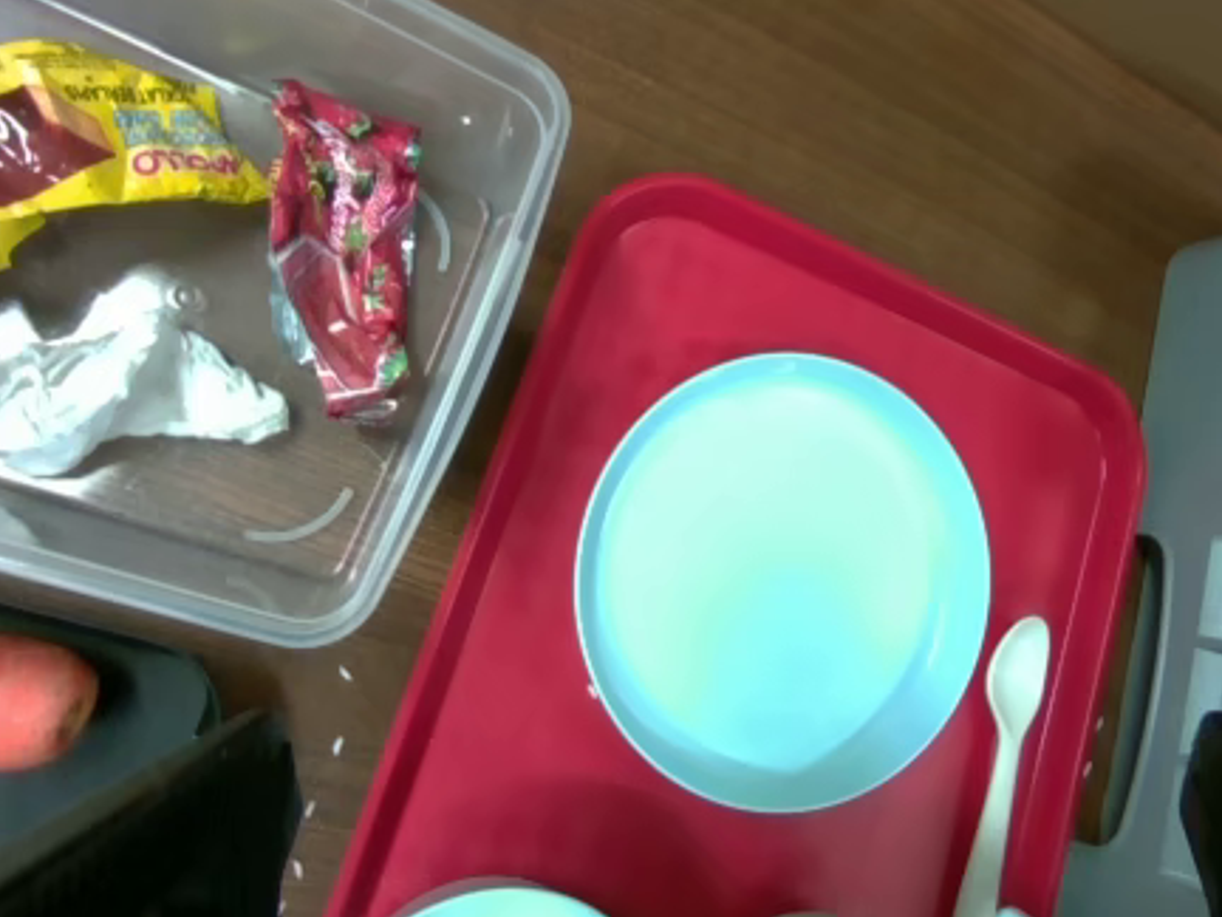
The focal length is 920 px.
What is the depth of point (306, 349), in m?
0.316
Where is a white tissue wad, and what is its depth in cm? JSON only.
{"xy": [134, 377], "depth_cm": 30.0}
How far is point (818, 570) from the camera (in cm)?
39.9
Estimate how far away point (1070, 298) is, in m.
0.475
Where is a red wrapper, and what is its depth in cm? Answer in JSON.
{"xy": [346, 179], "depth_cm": 33.0}
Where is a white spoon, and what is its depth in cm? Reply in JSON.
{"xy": [1019, 658], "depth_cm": 42.4}
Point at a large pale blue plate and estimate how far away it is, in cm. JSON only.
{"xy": [782, 550], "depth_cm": 39.4}
